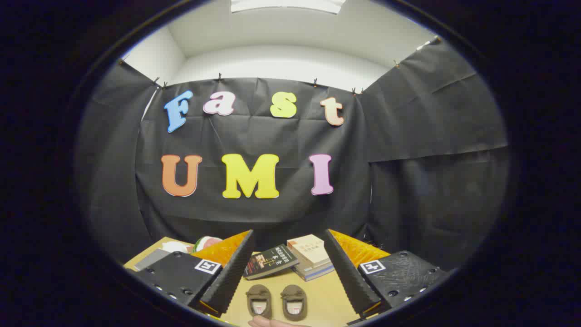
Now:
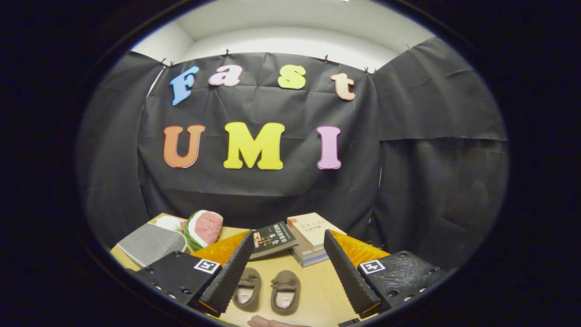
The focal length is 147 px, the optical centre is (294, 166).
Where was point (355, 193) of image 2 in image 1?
[348, 214]
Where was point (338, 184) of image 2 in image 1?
[331, 207]
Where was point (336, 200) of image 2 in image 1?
[331, 222]
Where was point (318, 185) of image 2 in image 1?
[313, 210]
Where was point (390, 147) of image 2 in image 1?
[379, 167]
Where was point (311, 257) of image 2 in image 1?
[312, 273]
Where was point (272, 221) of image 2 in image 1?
[273, 245]
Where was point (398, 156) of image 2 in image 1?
[387, 176]
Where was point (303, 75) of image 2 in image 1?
[294, 103]
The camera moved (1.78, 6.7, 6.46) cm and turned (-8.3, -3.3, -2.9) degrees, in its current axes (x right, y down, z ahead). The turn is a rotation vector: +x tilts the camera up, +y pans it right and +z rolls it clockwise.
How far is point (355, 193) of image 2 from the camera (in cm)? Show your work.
In image 1: (348, 214)
Lens distortion: too large to triangulate
Depth: about 96.1 cm
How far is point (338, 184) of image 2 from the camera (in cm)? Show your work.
In image 1: (331, 207)
Lens distortion: too large to triangulate
Depth: about 94.8 cm
